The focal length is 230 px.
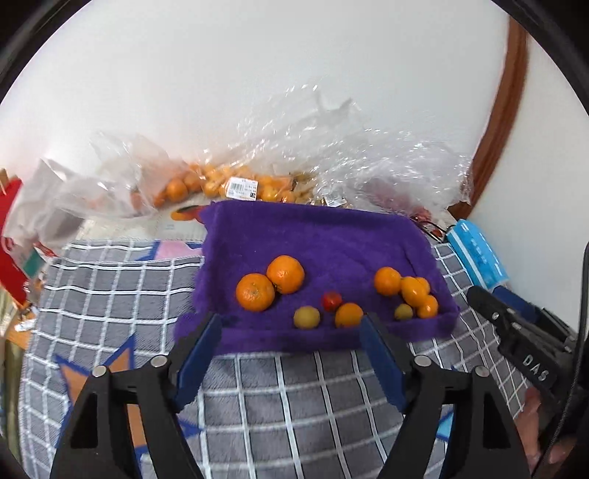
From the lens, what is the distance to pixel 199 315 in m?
0.191

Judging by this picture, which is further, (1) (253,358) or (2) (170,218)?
(2) (170,218)

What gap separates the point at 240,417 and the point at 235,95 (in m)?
0.473

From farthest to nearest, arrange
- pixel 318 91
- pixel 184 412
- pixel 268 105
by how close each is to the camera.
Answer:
pixel 268 105 → pixel 318 91 → pixel 184 412

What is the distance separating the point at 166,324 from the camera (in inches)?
8.40

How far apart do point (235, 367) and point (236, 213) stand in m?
0.206

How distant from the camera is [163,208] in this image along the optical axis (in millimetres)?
341

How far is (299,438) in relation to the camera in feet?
0.524

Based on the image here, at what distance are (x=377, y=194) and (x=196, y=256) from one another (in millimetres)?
313

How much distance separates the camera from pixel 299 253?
1.040 ft

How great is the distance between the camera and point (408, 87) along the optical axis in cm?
33.5

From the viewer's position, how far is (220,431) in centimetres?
15.1

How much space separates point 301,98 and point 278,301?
0.961 ft

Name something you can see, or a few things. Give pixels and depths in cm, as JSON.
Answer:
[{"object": "purple towel", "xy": [317, 236], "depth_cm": 34.7}]

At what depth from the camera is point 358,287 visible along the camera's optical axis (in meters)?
0.294

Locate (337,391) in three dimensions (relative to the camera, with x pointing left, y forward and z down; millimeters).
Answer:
(-47, 200, 139)

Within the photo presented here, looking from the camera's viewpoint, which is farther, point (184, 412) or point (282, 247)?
point (282, 247)

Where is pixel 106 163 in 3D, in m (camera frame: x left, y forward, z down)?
(0.236, 0.200, -0.119)
